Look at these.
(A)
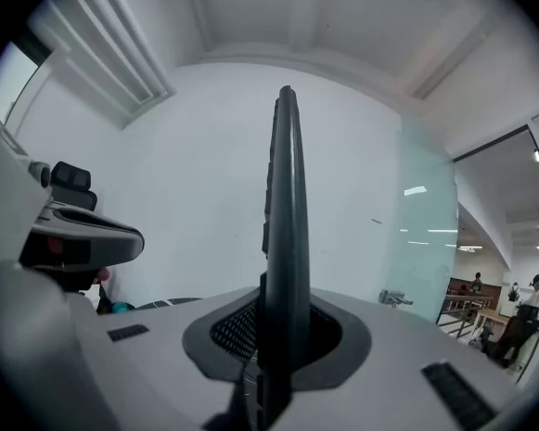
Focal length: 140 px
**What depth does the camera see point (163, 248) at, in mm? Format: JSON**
{"value_mm": 775}

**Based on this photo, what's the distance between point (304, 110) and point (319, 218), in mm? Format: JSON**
{"value_mm": 781}

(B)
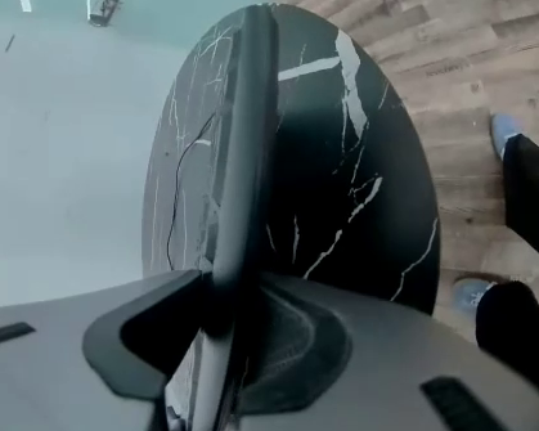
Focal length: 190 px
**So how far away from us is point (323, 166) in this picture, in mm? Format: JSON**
{"value_mm": 114}

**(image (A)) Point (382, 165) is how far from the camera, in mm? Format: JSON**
{"value_mm": 782}

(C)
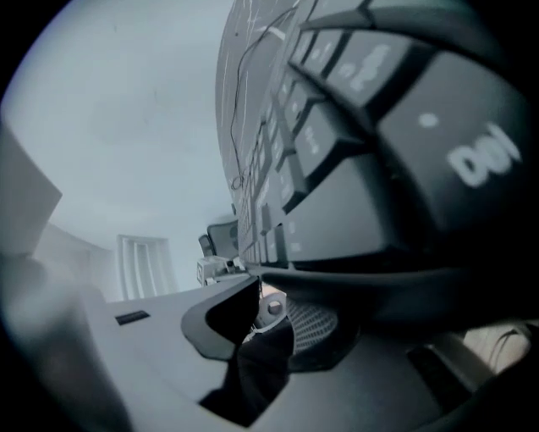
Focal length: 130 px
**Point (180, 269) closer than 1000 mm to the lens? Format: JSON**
{"value": false}

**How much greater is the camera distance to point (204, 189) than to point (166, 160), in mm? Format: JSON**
{"value_mm": 412}

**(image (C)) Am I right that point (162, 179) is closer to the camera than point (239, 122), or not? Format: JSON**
{"value": false}

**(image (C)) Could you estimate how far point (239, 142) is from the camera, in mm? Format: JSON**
{"value_mm": 284}

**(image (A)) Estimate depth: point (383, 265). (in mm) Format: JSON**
{"value_mm": 697}

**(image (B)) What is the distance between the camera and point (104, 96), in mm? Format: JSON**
{"value_mm": 474}

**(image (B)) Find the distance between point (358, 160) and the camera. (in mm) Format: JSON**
{"value_mm": 99}

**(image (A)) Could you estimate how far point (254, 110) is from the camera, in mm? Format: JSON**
{"value_mm": 871}

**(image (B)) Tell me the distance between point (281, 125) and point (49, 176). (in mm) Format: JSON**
{"value_mm": 819}

